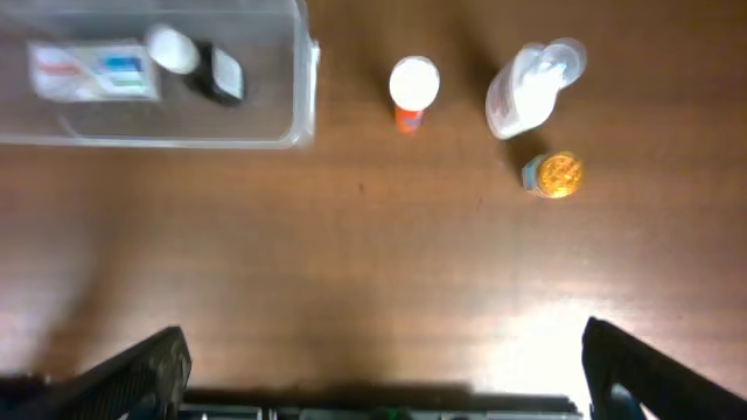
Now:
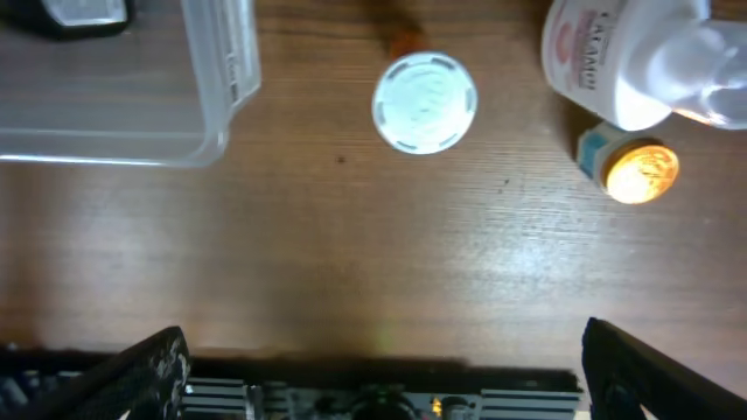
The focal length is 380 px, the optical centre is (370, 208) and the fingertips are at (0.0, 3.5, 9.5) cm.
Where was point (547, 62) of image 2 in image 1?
[490, 117]
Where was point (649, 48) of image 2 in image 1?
[525, 69]
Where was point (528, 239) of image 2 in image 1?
[503, 250]
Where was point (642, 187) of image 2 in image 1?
[564, 182]
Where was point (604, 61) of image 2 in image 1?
[508, 82]
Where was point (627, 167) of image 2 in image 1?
[549, 168]
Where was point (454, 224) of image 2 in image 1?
[445, 239]
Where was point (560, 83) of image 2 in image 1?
[497, 125]
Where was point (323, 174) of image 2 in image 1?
[349, 199]
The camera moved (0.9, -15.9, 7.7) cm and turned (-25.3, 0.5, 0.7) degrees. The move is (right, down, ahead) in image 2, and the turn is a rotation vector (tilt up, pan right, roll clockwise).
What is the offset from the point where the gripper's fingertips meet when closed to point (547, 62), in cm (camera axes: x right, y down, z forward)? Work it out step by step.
In image 1: (490, 117)
Lens distortion: small
With the camera's turn undone = (490, 117) rotated by (25.3, -0.5, -0.7) degrees = (513, -99)
Shift in y = -99 - 62 = -161 px
Pixels from centre = -99 - 208 = -307 px
Depth = (focal length · move down - pixels from centre · move ahead) / shift = (380 · (-15.9) - (-307) · 7.7) / (-161) = (-6042 - (-2363.9)) / (-161) = -3678.1 / (-161) = 22.8 cm
Right of the camera ≈ 10.8 cm
Down from the camera ≈ -8.9 cm
From the fingertips = (right, down, depth) - fingertips = (10.8, -8.9, 22.8) - (0.0, 3.5, 9.5) = (10.8, -12.4, 13.3) cm
Between the fingers? no
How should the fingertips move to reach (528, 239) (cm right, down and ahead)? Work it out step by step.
In image 1: (503, 250)
Lens distortion: small
With the camera's turn undone = (503, 250) rotated by (25.3, -0.5, -0.7) degrees = (506, 76)
Shift in y = 76 - 239 = -163 px
Pixels from centre = 76 - 208 = -132 px
Depth = (focal length · move down - pixels from centre · move ahead) / shift = (380 · (-15.9) - (-132) · 7.7) / (-163) = (-6042 - (-1016.4)) / (-163) = -5025.6 / (-163) = 30.8 cm
Right of the camera = (x - centre x) · depth / focal length = (528 - 370) · 30.8 / 380 = 12.8 cm
Down from the camera = (y - centre y) · depth / focal length = (239 - 208) · 30.8 / 380 = 2.5 cm
From the fingertips = (right, down, depth) - fingertips = (12.8, 2.5, 30.8) - (0.0, 3.5, 9.5) = (12.8, -1.0, 21.3) cm
Between the fingers? no
